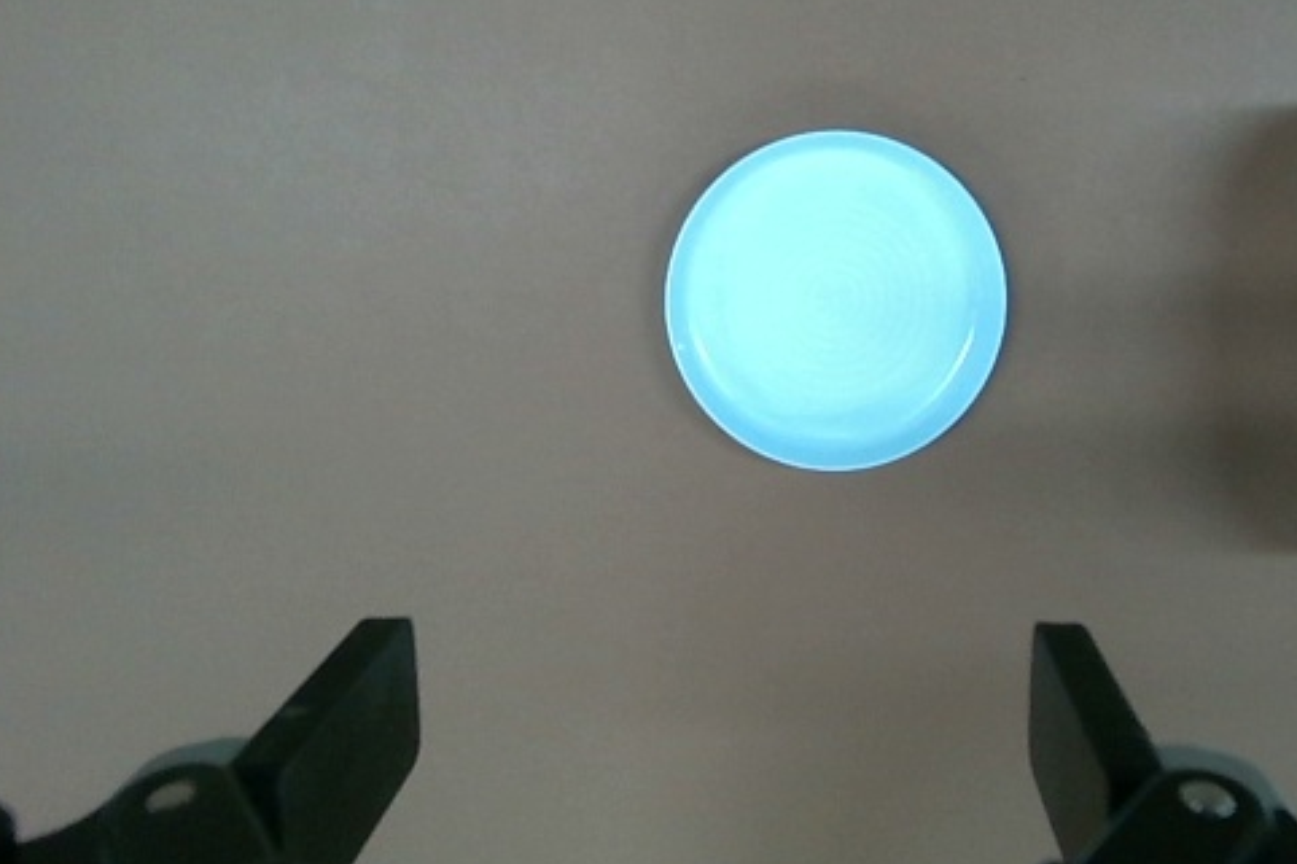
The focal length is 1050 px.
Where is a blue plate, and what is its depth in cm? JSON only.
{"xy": [838, 286], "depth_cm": 58.0}
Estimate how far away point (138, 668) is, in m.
0.59
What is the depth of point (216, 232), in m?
0.58
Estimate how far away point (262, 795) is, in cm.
11.2
